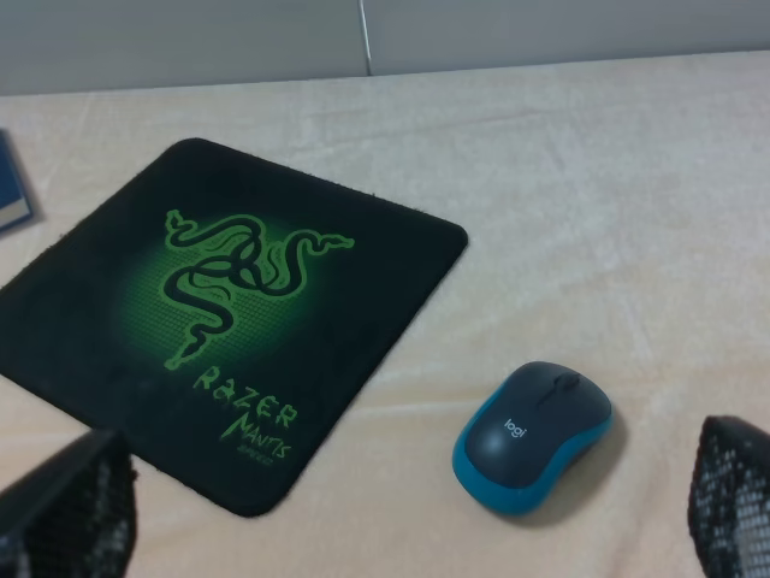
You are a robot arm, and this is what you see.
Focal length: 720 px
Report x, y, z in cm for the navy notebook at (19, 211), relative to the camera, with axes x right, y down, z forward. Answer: [-29.3, -6.6, 59.0]
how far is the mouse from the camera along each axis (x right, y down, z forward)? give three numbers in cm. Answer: [8.4, 6.3, 37.4]
